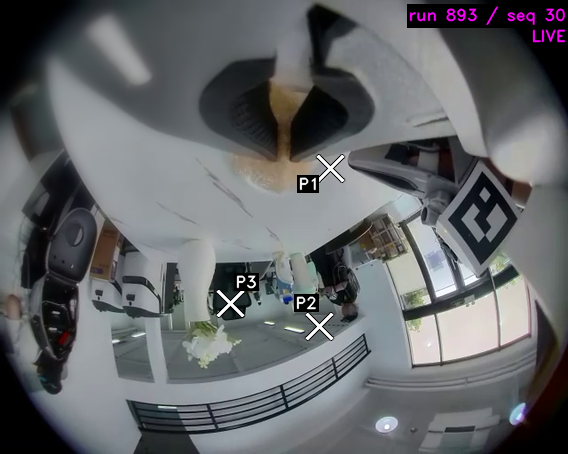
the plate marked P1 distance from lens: 0.20 metres
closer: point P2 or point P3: point P3
